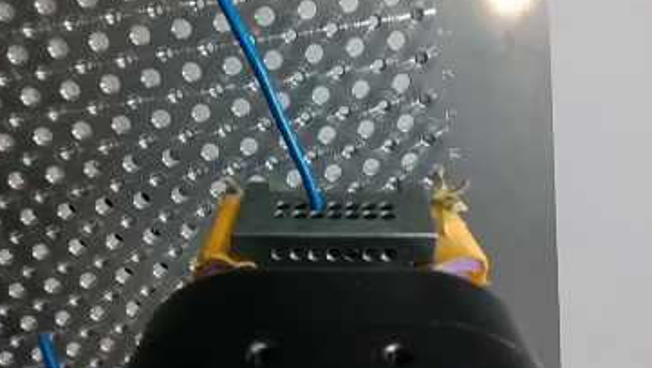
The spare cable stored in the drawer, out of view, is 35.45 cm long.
For this image, is the perforated table near (87, 139) less than 510 millimetres away from the camera?
Yes

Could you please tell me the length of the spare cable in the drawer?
35.45 cm

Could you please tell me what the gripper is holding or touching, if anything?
A grey block with small holes

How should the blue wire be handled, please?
Gently, without pulling or kinking it

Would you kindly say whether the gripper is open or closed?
Closed around an object

